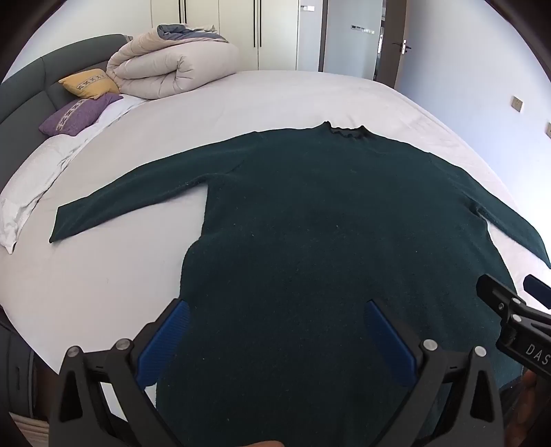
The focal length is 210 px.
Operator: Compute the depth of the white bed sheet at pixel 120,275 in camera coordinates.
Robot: About 17.3 centimeters.
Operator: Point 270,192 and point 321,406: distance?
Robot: It comes to 20.7 centimeters.
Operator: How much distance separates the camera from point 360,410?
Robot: About 10.3 centimeters from the camera.
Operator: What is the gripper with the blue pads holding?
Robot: Its jaws are wide open and it does not appear to be holding anything.
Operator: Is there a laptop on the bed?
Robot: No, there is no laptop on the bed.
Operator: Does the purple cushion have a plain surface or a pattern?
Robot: It has a pattern, with a lighter decorative band across it.
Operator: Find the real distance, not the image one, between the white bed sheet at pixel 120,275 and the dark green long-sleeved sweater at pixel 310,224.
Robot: Roughly 20.2 centimeters in a straight line.
